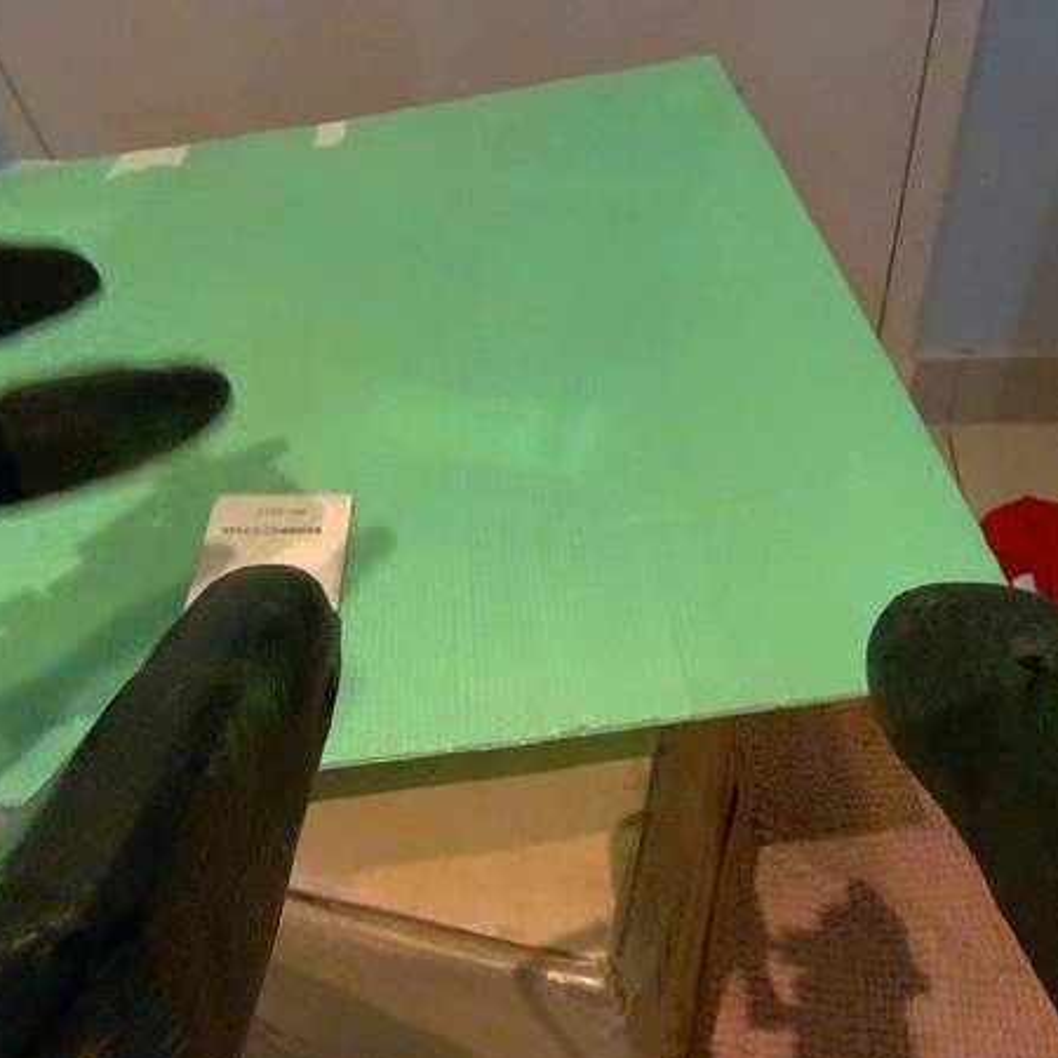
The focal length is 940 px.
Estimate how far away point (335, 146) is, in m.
0.565
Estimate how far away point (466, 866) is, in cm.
30.0
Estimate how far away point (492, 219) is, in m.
0.476
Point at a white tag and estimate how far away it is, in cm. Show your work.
Position in the image: (299, 530)
Edges: (204, 547), (345, 550)
Apparent span = sqrt((345 - 204)^2 + (550 - 547)^2) = 141 px
True span ≈ 5.2 cm
Distance = focal length * true span / apparent span = 940 * 5.2 / 141 = 34.7 cm
